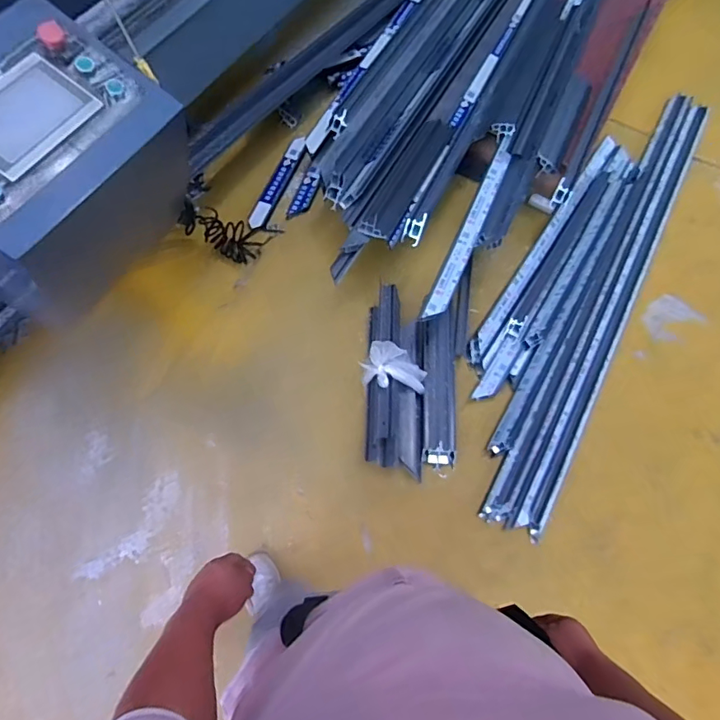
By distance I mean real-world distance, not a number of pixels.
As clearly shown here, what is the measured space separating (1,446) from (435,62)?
6.615ft

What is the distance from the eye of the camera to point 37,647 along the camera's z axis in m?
1.32

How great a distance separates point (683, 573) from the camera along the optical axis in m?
1.49

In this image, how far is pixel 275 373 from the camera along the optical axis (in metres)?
1.76

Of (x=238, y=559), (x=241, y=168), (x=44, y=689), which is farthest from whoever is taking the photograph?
(x=241, y=168)

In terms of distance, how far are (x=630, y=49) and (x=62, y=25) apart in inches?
86.16

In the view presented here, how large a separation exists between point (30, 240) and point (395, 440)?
102.4 centimetres

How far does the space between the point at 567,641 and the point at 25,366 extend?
62.67 inches

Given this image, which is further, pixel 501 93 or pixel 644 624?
pixel 501 93

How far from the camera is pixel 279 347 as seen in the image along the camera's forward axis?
1778 mm

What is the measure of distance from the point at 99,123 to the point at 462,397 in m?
1.21

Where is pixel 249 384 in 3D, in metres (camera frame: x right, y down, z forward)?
(-0.377, 0.083, 1.725)

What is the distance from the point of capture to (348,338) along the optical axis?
1.80 meters

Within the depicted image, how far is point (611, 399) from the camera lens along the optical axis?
6.174ft

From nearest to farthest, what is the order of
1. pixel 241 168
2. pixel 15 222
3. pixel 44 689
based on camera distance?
pixel 15 222 → pixel 44 689 → pixel 241 168

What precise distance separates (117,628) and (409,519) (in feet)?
2.73

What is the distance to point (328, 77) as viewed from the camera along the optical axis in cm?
212.5

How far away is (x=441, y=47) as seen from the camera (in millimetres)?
2017

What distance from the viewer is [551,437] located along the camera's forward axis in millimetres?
1574

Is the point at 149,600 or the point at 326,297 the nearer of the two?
the point at 149,600

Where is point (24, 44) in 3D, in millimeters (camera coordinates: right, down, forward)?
(-561, -526, 846)

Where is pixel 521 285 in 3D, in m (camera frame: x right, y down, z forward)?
(0.563, -0.259, 1.764)
